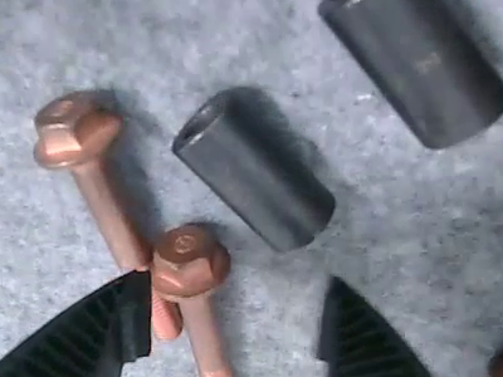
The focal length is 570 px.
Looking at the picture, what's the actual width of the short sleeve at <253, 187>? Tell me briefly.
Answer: Roughly 0.7 in.
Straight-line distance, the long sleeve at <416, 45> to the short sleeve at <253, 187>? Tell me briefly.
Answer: About 1.6 in apart.
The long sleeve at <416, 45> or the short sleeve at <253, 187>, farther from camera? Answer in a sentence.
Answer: The short sleeve is further.
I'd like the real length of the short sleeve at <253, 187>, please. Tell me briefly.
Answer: close to 1.4 in
